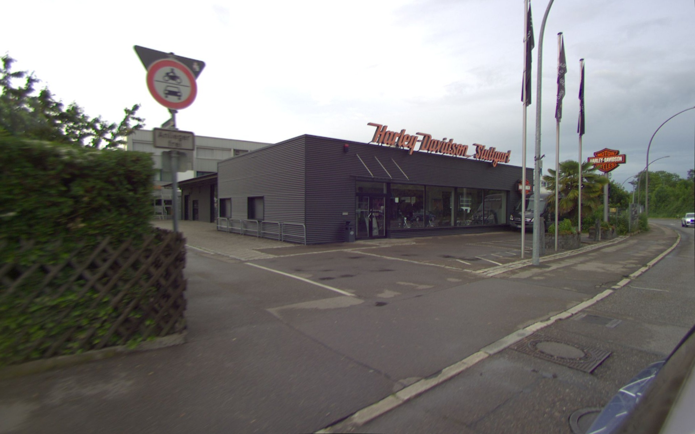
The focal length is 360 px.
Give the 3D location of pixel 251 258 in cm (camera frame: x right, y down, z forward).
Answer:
(-280, 133, 1097)

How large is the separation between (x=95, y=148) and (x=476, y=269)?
7.91 metres

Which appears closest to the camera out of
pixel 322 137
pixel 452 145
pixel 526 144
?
pixel 526 144

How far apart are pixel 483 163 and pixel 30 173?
22.4 m

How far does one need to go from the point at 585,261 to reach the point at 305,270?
8.37m

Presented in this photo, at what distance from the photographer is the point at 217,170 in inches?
921

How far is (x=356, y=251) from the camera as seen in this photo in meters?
12.2

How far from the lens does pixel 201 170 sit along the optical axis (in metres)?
48.7

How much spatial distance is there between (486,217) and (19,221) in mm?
25852

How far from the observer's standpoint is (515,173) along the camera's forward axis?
24.7 meters

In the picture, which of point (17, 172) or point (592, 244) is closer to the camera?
point (17, 172)

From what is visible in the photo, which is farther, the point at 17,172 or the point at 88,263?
the point at 88,263

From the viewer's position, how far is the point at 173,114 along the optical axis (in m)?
4.51

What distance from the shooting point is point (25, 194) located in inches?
118

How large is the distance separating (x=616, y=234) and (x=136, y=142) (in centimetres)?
4912

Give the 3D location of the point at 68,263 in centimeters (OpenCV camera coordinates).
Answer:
(-245, 44, 320)

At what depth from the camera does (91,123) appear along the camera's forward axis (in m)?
11.5

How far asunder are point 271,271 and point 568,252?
10787 mm

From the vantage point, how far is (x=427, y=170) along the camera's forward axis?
19.0 m

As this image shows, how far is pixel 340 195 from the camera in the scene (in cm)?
1562

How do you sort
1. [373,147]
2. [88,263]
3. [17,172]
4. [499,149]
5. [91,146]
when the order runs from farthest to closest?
[499,149]
[373,147]
[91,146]
[88,263]
[17,172]

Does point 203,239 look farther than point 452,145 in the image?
No

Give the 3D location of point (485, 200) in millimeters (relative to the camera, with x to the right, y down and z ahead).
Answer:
(9005, -760, 22722)
